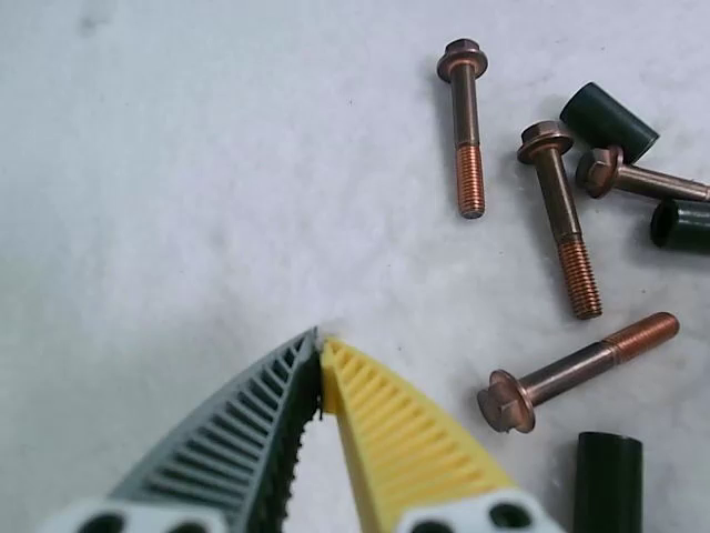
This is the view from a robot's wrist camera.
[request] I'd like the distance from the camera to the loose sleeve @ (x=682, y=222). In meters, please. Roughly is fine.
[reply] 0.17
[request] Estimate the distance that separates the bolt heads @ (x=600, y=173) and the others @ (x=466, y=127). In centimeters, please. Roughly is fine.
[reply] 5
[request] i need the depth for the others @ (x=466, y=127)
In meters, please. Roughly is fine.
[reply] 0.18
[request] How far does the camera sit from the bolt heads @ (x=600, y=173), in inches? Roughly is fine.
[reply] 7
